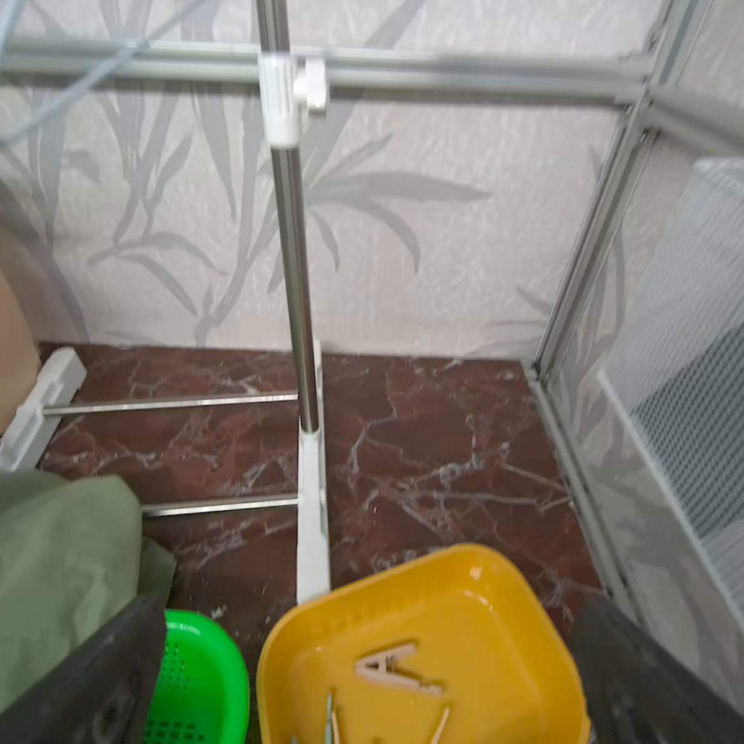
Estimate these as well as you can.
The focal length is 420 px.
How far the fingers are from the yellow tray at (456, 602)? [centimeters] Return JSON.
Answer: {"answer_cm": 38.0}
